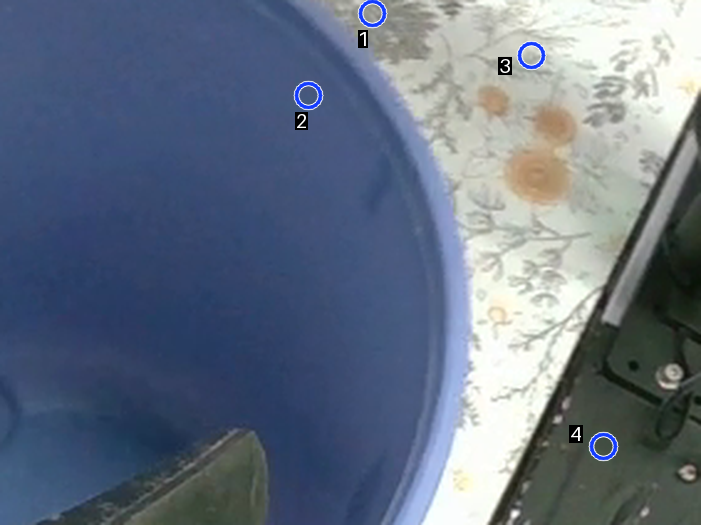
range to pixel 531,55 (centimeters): 66
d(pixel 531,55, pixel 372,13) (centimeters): 10
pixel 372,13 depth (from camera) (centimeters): 66
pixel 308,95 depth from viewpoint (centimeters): 31
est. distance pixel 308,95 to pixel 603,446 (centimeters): 30
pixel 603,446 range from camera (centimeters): 54
